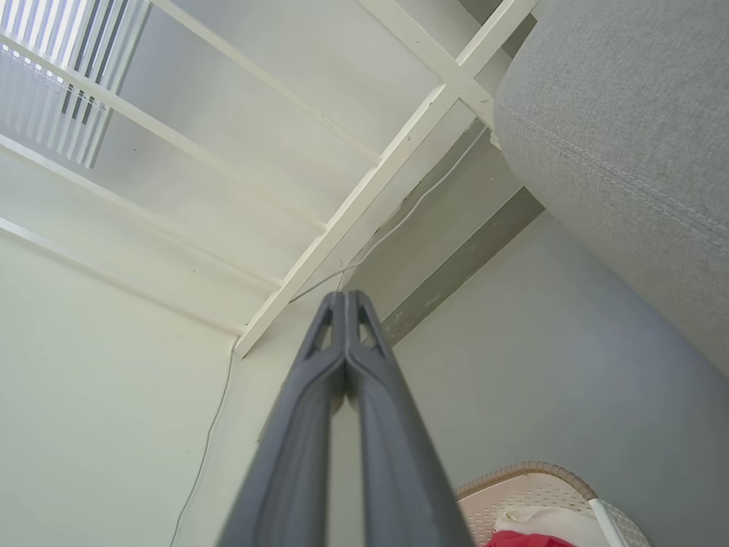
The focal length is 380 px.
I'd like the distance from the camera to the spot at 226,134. About 35.2 inches
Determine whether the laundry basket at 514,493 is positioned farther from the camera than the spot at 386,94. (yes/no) No
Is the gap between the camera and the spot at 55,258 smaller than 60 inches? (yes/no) Yes
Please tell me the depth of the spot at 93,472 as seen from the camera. About 31.2 inches
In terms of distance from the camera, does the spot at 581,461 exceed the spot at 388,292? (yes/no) No
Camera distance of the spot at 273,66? About 32.5 inches
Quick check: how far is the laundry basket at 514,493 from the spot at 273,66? About 35.6 inches
